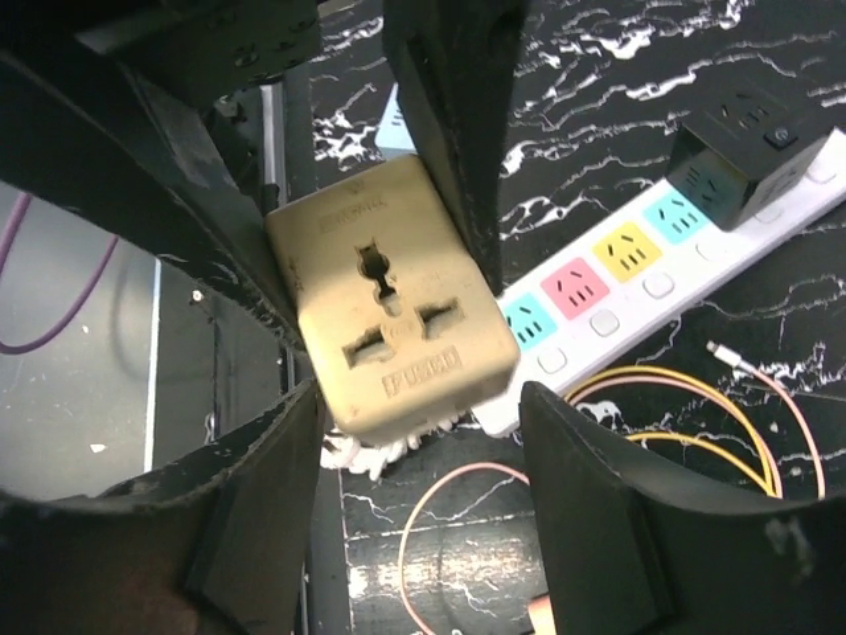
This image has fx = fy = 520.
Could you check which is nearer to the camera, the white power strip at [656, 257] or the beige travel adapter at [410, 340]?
The beige travel adapter is closer.
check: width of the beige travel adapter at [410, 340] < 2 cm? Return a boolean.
False
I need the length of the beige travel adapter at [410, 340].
Approximately 6.7 cm.
